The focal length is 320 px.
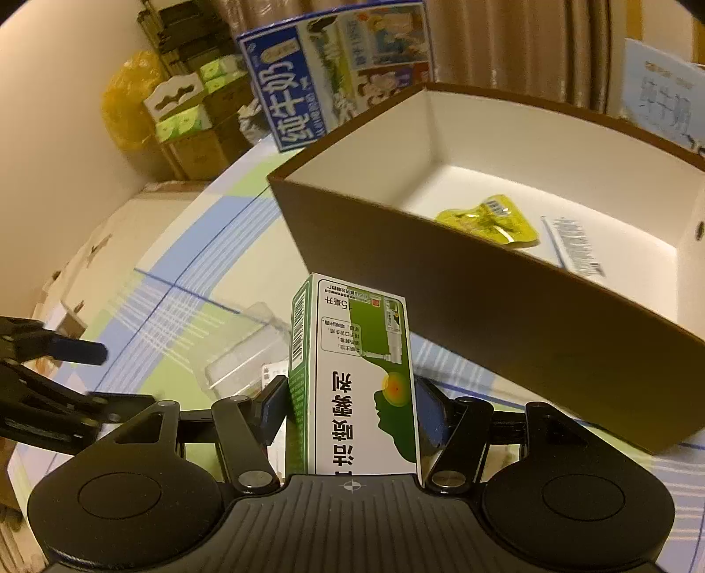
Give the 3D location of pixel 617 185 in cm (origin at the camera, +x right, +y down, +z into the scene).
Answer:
(27.8, -12.6, 24.4)

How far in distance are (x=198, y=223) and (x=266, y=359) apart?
11.00 inches

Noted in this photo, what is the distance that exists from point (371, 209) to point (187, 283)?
0.920ft

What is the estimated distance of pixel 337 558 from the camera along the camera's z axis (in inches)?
1.52

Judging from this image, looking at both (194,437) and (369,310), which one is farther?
(369,310)

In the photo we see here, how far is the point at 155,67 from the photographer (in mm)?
1016

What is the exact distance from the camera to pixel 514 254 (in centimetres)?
13.0

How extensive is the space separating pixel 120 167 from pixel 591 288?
184.4cm

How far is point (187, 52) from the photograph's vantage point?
118.5 centimetres

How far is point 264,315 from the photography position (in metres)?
0.302

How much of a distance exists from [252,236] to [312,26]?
320mm

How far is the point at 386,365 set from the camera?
127 millimetres

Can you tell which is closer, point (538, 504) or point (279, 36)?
point (538, 504)

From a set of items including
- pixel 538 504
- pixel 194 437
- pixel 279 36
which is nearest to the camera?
pixel 538 504

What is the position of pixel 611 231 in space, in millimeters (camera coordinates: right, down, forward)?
(278, -80, 265)

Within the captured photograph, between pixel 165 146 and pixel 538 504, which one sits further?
pixel 165 146

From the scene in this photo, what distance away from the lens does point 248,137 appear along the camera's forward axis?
1016 mm

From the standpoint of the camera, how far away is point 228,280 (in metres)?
0.344

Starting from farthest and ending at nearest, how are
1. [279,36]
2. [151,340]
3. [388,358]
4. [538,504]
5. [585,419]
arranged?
1. [279,36]
2. [151,340]
3. [585,419]
4. [388,358]
5. [538,504]

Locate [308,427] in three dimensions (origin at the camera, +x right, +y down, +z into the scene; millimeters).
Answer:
(-14, 40, 103)

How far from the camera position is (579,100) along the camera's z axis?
2.649ft

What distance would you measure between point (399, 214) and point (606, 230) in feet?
0.891

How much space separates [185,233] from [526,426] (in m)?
0.479
